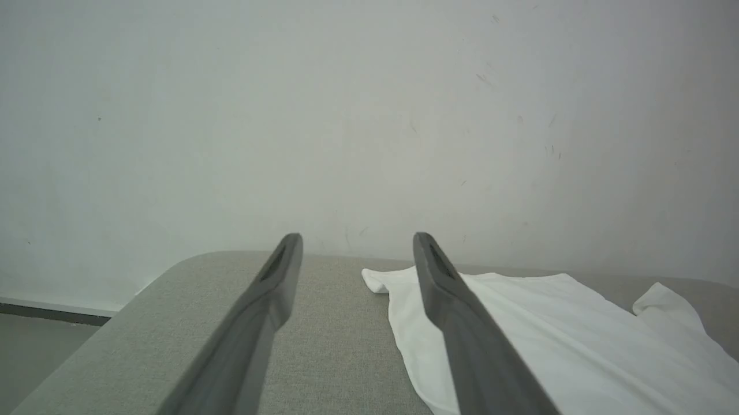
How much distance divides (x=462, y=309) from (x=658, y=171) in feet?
2.49

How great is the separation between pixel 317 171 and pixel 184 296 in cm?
30.7

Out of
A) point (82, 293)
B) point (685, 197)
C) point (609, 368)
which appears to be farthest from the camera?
point (82, 293)

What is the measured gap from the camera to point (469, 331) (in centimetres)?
6.3

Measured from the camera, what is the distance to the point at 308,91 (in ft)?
1.69

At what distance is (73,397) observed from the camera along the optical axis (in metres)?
0.24

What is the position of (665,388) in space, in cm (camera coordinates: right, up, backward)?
(29.3, -18.6, -25.6)

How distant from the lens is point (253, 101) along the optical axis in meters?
0.52

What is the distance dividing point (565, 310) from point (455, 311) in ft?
1.29

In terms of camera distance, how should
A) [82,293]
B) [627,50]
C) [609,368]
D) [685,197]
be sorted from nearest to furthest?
[609,368], [627,50], [685,197], [82,293]

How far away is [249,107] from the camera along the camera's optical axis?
1.727 feet

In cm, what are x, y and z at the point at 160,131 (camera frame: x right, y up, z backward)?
(-40.6, 13.3, -54.5)

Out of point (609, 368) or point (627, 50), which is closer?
point (609, 368)

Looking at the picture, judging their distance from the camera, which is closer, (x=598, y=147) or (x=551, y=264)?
(x=598, y=147)

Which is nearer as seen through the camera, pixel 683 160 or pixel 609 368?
pixel 609 368

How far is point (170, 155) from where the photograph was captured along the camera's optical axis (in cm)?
56.5

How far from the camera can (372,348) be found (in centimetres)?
30.1

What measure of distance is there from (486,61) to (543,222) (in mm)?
356

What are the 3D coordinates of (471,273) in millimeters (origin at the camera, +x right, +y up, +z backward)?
(166, -119, -453)

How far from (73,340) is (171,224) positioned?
1.558 ft

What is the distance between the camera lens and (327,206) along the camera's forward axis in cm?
60.1

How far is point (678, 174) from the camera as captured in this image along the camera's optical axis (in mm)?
559

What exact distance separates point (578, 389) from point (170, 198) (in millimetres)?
737
